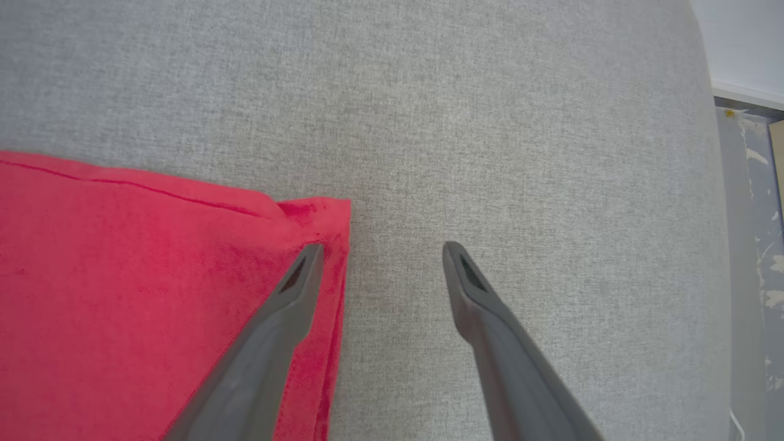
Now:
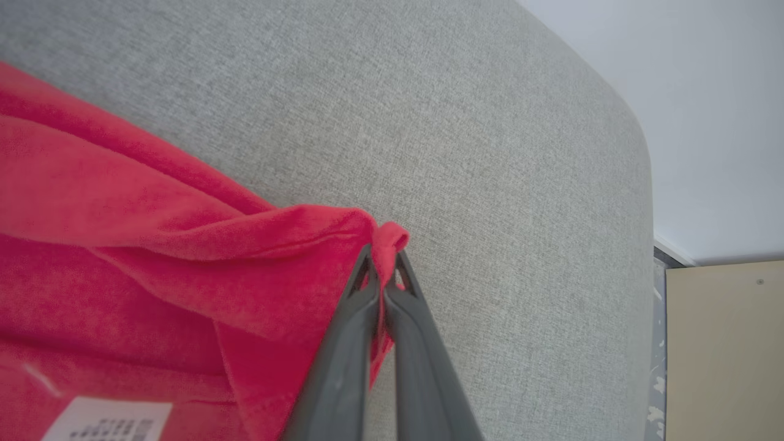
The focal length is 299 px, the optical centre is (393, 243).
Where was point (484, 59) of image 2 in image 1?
[390, 20]
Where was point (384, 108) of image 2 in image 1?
[267, 164]
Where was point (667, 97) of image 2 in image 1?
out of view
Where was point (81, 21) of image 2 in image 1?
out of view
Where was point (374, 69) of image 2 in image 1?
[240, 119]
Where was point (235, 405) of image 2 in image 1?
out of view
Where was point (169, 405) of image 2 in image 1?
out of view
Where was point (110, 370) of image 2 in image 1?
out of view
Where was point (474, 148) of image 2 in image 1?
[402, 156]
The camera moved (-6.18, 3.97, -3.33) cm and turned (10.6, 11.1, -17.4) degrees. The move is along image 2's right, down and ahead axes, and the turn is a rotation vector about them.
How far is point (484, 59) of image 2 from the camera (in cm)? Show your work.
In image 1: (390, 20)
Lens distortion: small
Without the rotation = (390, 20) rotated by (-10.6, -11.1, 17.4) degrees = (388, 96)
Disparity in x = 388 - 484 = -96 px
Pixels from centre = 388 - 393 = -5 px
Depth = (focal length · move right - pixels from centre · move ahead) / disparity = (299 · (-6.18) - (-5) · (-3.33)) / (-96) = (-1847.82 - 16.65) / (-96) = -1864.47 / (-96) = 19.4 cm
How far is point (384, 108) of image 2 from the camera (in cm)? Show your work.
In image 1: (267, 164)
Lens distortion: small
Without the rotation = (267, 164) rotated by (-10.6, -11.1, 17.4) degrees = (224, 171)
Disparity in x = 224 - 384 = -160 px
Pixels from centre = 224 - 393 = -169 px
Depth = (focal length · move right - pixels from centre · move ahead) / disparity = (299 · (-6.18) - (-169) · (-3.33)) / (-160) = (-1847.82 - 562.77) / (-160) = -2410.59 / (-160) = 15.1 cm
